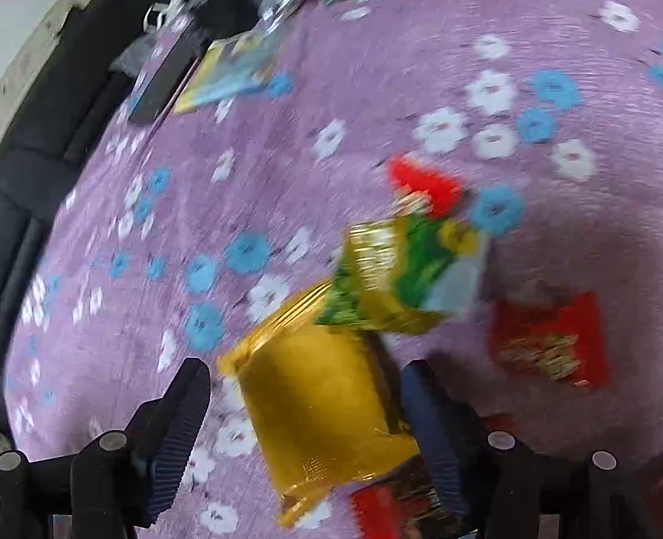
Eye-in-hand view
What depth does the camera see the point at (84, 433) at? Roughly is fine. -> 22 cm
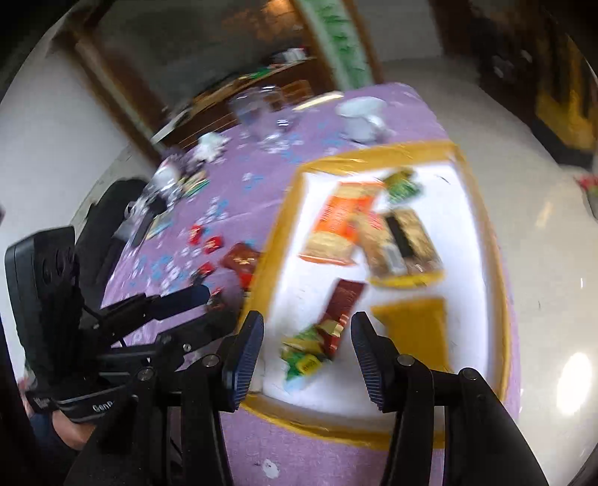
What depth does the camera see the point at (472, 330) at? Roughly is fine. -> 15 cm
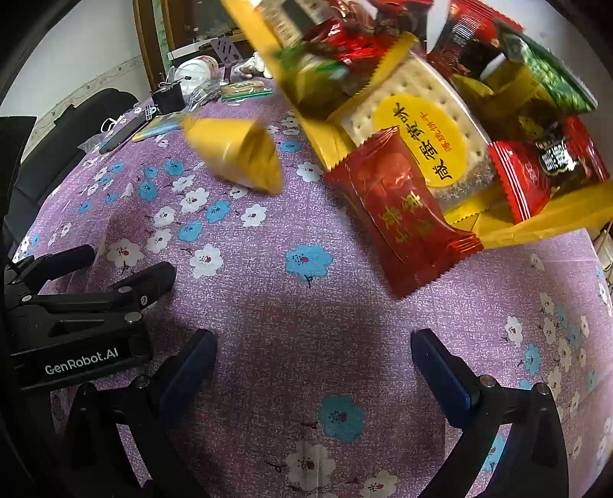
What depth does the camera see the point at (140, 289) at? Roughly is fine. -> 9 cm
